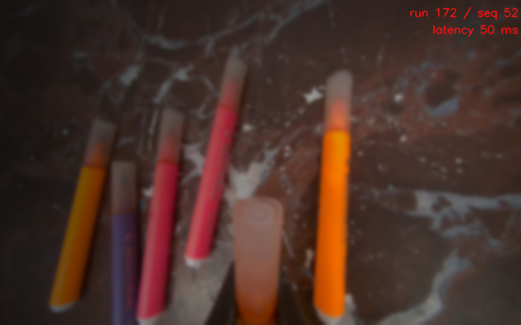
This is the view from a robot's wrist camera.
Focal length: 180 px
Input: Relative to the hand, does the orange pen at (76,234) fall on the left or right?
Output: left
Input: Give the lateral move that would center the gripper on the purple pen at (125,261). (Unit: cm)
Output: 8.7 cm to the left
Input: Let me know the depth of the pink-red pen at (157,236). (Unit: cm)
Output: 12.2 cm
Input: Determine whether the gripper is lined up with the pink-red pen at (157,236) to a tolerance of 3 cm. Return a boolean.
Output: false
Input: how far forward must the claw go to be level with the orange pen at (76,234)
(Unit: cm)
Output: 3.9 cm
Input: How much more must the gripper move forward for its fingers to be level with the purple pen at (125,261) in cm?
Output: 2.3 cm
